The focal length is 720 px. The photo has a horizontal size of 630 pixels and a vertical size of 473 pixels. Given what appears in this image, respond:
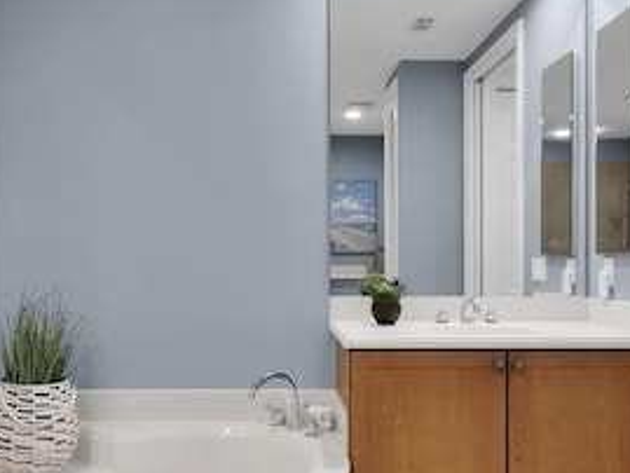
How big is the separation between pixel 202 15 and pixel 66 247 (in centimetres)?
104

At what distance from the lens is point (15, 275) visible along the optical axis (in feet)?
8.96

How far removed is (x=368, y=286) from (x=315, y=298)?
0.22 metres

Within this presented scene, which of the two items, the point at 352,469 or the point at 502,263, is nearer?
the point at 352,469

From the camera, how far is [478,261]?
2.90 m

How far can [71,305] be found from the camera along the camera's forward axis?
2739mm

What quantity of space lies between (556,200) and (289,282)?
1092mm

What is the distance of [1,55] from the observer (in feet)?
9.03

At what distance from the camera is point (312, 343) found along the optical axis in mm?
2805

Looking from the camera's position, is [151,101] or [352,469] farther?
[151,101]

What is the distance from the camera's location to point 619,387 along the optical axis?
93.5 inches

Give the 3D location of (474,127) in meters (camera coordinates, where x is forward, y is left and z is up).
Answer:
(2.90, -0.63, 0.43)

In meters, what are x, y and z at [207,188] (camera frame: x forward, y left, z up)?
(2.78, 0.42, 0.19)

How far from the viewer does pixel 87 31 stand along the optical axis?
2.77 meters

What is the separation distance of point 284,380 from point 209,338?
338 mm

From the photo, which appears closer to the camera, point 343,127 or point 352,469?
point 352,469

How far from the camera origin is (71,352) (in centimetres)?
272

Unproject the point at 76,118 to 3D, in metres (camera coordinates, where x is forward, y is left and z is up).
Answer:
(2.76, 0.93, 0.46)

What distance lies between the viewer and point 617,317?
2625 mm

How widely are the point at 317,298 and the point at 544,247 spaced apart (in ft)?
3.03

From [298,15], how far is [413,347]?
1.37 metres
